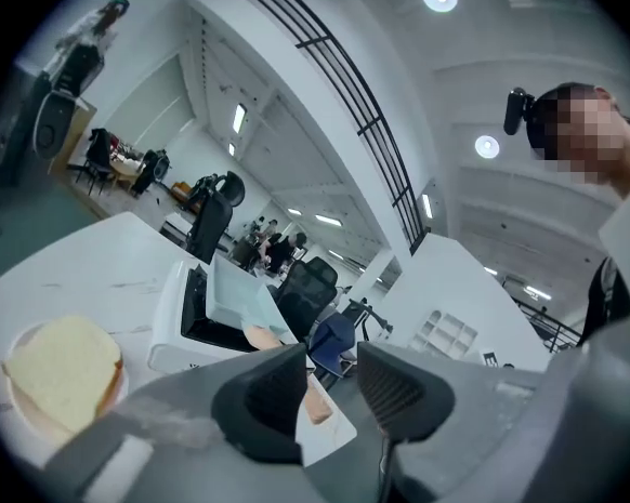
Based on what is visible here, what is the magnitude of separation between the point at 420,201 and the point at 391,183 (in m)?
3.21

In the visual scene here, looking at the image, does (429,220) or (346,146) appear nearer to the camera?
(346,146)

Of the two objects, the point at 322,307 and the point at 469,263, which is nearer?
the point at 322,307

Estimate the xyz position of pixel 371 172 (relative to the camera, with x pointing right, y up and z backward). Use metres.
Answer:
(0.856, 1.221, -2.287)

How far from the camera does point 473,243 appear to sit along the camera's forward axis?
4541mm

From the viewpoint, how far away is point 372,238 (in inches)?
150.48

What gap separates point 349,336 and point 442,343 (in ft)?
6.76

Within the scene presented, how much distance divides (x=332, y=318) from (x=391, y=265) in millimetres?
2739

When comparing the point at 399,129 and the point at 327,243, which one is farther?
the point at 327,243

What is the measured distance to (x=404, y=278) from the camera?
136.47 inches

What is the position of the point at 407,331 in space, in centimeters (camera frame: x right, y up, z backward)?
(179.2, -156.0, -269.2)

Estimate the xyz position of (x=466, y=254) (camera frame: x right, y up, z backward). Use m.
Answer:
(3.303, -0.041, -2.773)

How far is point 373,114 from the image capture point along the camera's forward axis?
2112 mm

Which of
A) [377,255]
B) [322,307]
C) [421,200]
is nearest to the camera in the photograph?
[322,307]

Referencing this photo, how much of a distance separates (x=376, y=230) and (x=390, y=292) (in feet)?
5.00

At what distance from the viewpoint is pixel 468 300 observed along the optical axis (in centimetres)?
227.5

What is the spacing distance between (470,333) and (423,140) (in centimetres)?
403.4

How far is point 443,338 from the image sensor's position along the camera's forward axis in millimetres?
2177

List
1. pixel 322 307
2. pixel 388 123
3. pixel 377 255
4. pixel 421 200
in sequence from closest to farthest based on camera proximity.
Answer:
pixel 322 307
pixel 388 123
pixel 377 255
pixel 421 200

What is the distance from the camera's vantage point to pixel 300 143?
258.6 cm

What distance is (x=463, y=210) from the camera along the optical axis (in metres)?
4.10

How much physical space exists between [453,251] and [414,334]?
6.884 ft

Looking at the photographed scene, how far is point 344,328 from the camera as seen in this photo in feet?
5.41
